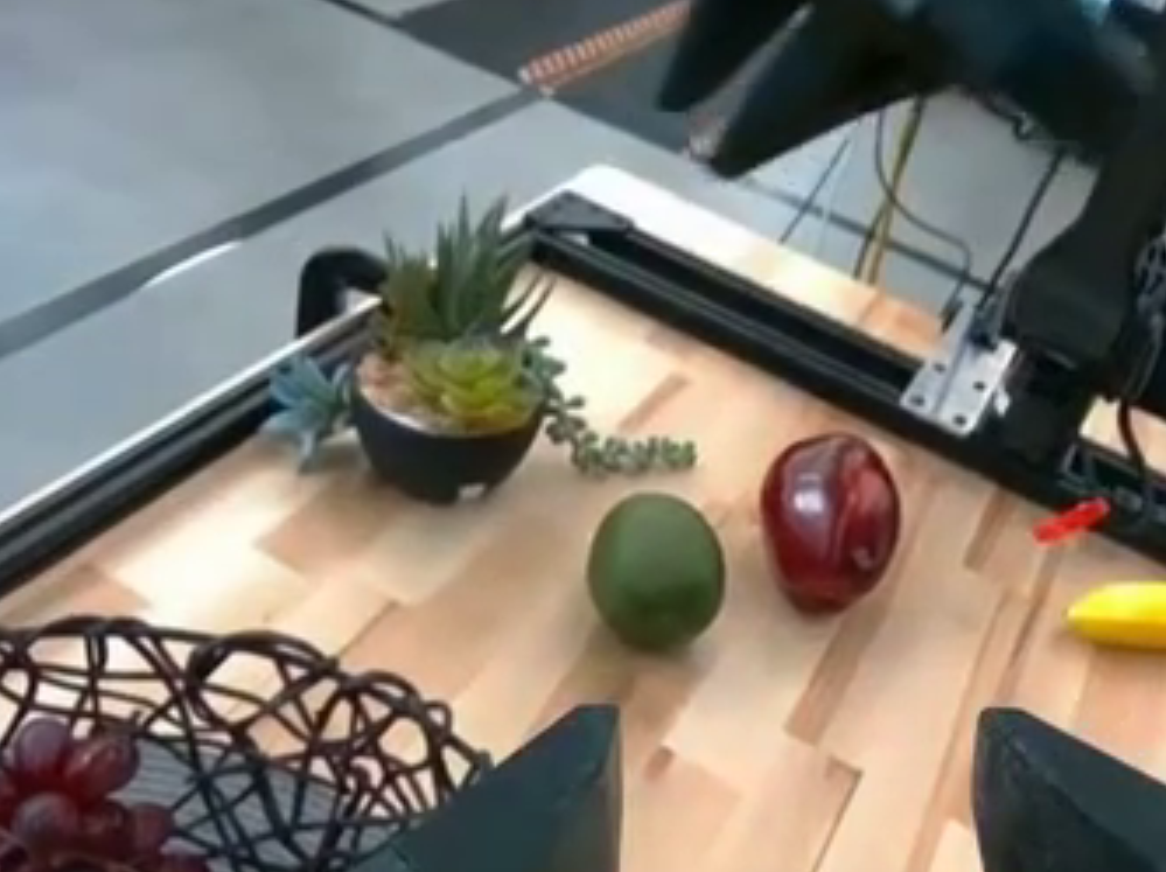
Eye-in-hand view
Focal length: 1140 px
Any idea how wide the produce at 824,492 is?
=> I'd say 72 mm.
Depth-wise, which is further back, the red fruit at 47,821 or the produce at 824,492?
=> The produce is deeper.
